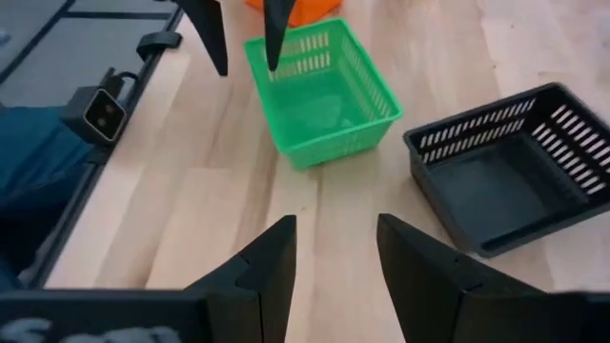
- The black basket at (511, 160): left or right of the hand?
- right
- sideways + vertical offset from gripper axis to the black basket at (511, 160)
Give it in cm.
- right 18.1 centimetres, then down 3.4 centimetres
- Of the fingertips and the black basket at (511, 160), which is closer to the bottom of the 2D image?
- the fingertips
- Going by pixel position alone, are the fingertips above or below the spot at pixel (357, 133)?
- below
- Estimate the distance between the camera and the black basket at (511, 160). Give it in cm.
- 28.7 centimetres
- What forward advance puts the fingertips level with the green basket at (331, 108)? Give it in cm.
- 24.5 centimetres
